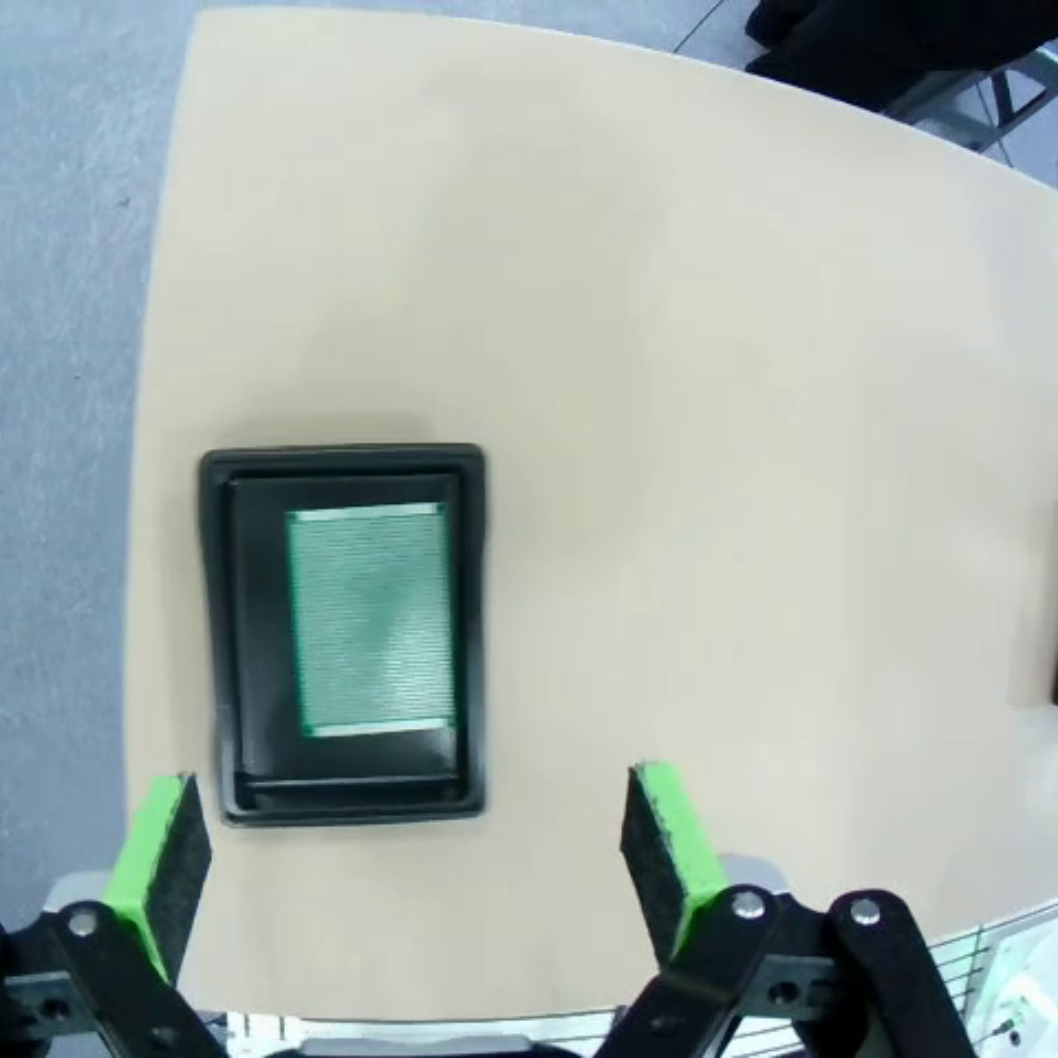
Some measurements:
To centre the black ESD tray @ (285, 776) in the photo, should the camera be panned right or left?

left

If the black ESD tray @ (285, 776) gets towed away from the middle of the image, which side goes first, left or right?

left

